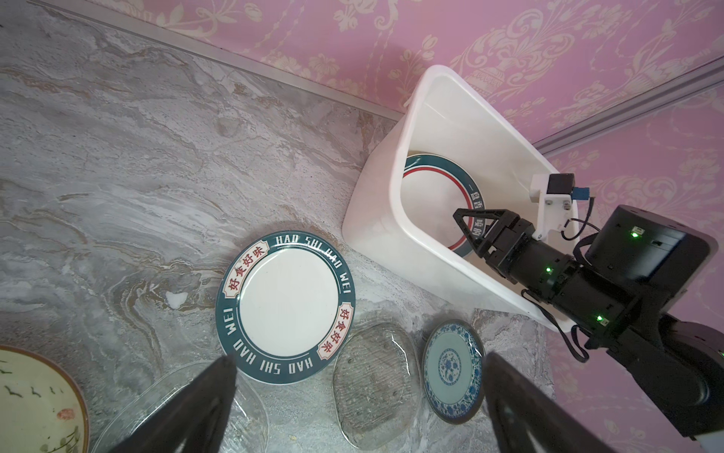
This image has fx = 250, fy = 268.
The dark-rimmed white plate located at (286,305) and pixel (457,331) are 315 mm apart.
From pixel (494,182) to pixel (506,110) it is 203 mm.
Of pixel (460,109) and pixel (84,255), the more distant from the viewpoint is pixel (460,109).
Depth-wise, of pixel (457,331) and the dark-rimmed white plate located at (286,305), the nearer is the dark-rimmed white plate located at (286,305).
